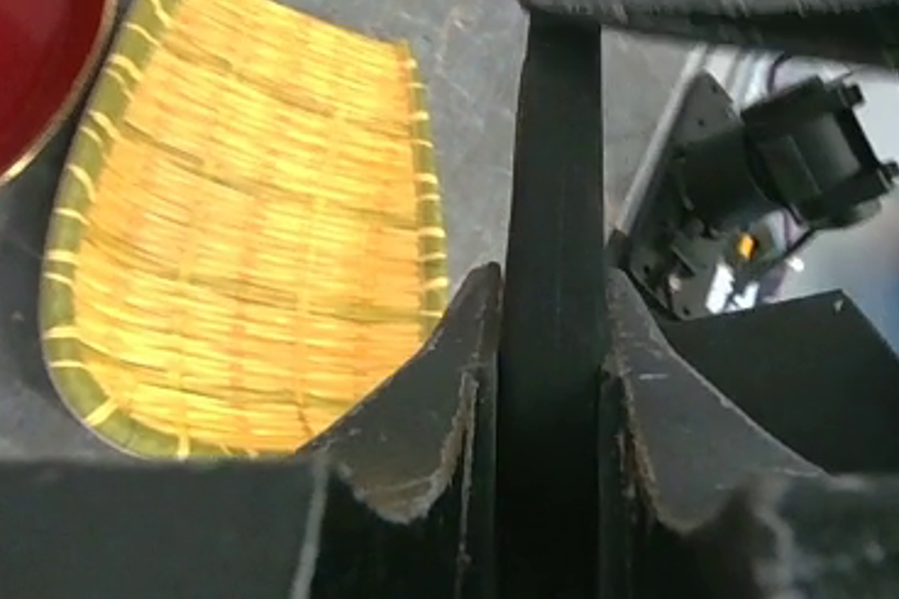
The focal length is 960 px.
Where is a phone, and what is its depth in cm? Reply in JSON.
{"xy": [555, 140], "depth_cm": 13.0}
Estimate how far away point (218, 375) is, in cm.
37.3
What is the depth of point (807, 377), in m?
0.197
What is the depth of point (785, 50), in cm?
13.3
